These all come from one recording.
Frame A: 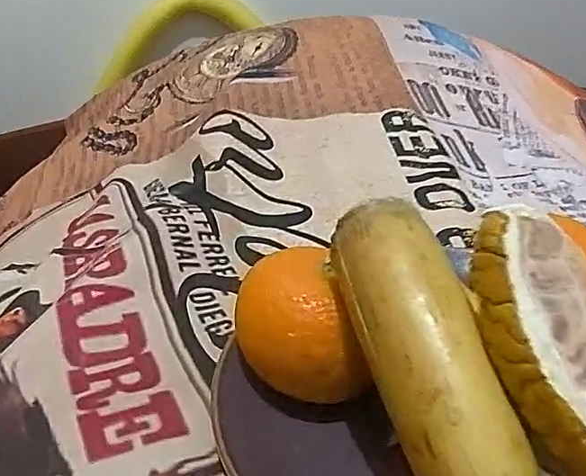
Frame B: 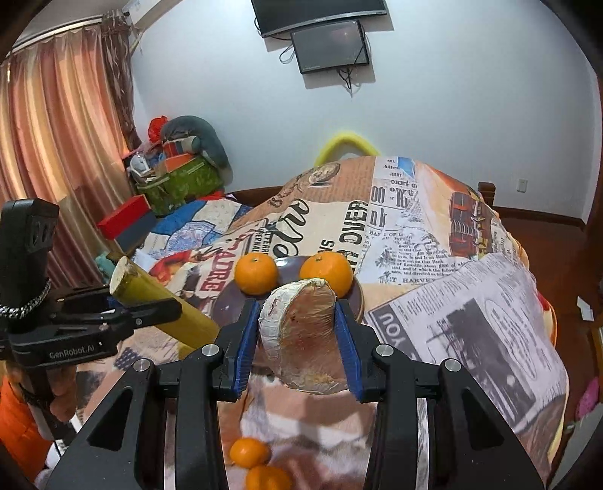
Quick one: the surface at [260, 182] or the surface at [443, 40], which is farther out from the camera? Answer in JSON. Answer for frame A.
{"result": "surface at [443, 40]"}
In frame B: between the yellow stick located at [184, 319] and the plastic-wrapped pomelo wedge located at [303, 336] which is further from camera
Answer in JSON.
{"result": "yellow stick"}
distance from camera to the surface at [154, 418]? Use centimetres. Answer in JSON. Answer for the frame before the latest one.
{"result_cm": 19}
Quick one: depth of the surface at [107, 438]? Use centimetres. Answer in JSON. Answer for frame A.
{"result_cm": 18}
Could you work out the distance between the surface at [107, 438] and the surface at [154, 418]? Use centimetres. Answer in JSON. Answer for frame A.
{"result_cm": 2}
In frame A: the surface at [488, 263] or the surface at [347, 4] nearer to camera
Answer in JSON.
{"result": "surface at [488, 263]"}
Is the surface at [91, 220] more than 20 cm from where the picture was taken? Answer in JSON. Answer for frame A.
{"result": true}
